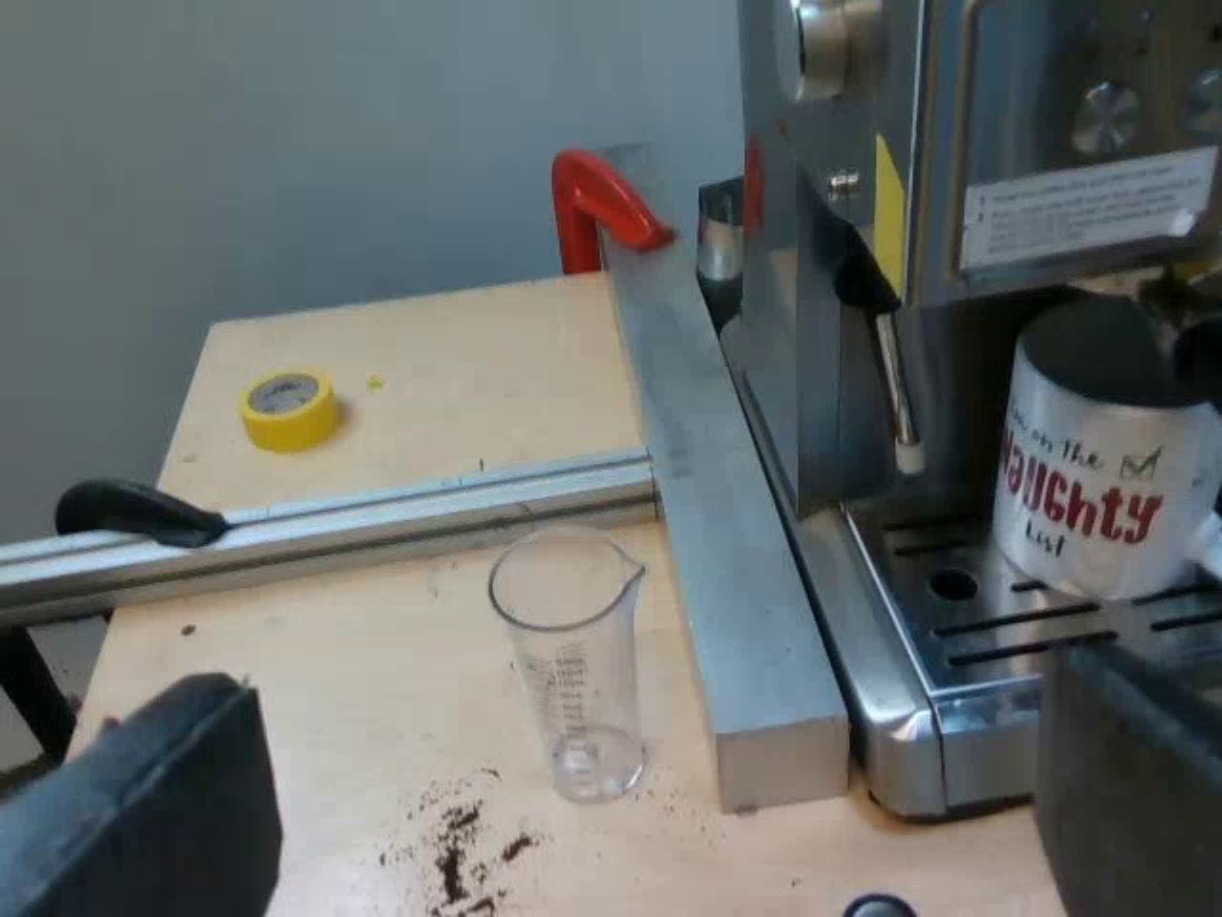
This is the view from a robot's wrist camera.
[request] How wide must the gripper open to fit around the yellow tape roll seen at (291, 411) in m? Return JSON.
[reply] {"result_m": 0.054}
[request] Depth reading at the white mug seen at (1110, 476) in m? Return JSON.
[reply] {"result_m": 0.423}
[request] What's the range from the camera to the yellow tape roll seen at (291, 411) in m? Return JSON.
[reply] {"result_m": 0.689}
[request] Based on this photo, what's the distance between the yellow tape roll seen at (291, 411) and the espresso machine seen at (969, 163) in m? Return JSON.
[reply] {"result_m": 0.483}
